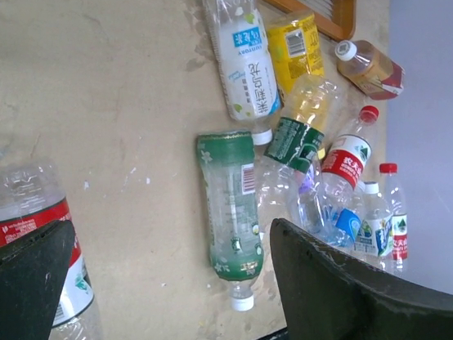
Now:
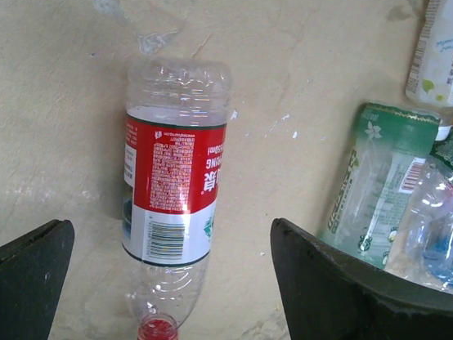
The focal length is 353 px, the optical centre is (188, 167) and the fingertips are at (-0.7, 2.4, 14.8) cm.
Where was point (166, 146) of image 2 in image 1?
[14, 235]
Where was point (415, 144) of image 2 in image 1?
[237, 155]
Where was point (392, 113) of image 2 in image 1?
[211, 139]
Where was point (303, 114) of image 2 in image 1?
[148, 162]
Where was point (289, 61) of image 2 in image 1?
[116, 129]
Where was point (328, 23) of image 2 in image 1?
[138, 91]
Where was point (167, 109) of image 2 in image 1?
[9, 207]
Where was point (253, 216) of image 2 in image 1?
[140, 257]
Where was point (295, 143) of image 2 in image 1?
[151, 187]
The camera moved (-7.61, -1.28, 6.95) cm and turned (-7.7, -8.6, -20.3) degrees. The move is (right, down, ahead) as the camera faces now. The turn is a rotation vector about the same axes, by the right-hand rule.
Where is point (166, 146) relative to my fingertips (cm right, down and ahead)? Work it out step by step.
Same point in image 1: (14, 235)
Lens distortion: small
With the camera's turn undone = (14, 235) rotated by (7.7, 8.6, 20.3) degrees = (72, 134)
Shift in x = 72 - 166 = -94 px
Pixels from centre = 72 - 188 = -116 px
Depth = (focal length * move right - pixels from centre * move ahead) / shift = (353 * (-7.61) - (-116) * 6.95) / (-94) = (-2686.33 - (-806.2)) / (-94) = -1880.13 / (-94) = 20.0 cm
Right of the camera = (x - centre x) * depth / focal length = (166 - 188) * 20.0 / 353 = -1.2 cm
Down from the camera = (y - centre y) * depth / focal length = (146 - 167) * 20.0 / 353 = -1.2 cm
Offset = (right, down, depth) - fingertips = (-1.2, -1.2, 20.0) - (-0.7, 2.4, 14.8) = (-0.5, -3.6, 5.2) cm
If I closed now, would that point be between the fingertips? no
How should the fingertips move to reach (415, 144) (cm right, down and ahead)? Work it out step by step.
Same point in image 1: (237, 155)
Lens distortion: small
With the camera's turn undone = (237, 155) rotated by (7.7, 8.6, 20.3) degrees = (302, 135)
Shift in x = 302 - 415 = -113 px
Pixels from centre = 302 - 188 = 114 px
Depth = (focal length * move right - pixels from centre * move ahead) / shift = (353 * (-7.61) - 114 * 6.95) / (-113) = (-2686.33 - 792.3) / (-113) = -3478.63 / (-113) = 30.8 cm
Right of the camera ~ 20.1 cm
Down from the camera ~ -2.1 cm
Offset = (right, down, depth) - fingertips = (20.1, -2.1, 30.8) - (-0.7, 2.4, 14.8) = (20.8, -4.5, 16.0) cm
If I closed now, would that point be between the fingertips? no
